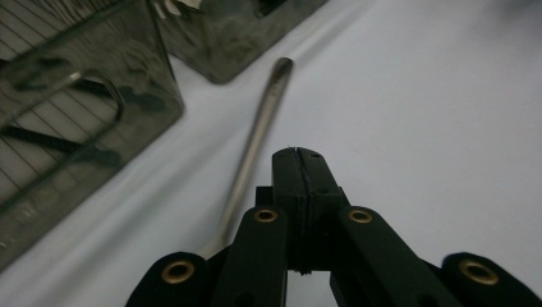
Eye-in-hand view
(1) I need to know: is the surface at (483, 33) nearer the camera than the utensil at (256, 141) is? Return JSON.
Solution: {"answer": false}
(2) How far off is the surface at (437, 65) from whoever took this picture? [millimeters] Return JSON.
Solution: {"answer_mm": 199}
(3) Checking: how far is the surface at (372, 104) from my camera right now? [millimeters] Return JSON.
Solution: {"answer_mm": 180}
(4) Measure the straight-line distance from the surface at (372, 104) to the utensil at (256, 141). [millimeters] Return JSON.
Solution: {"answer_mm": 81}
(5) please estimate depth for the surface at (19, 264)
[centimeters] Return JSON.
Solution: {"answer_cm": 12.8}
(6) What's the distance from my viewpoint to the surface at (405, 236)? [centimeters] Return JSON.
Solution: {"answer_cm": 14.0}
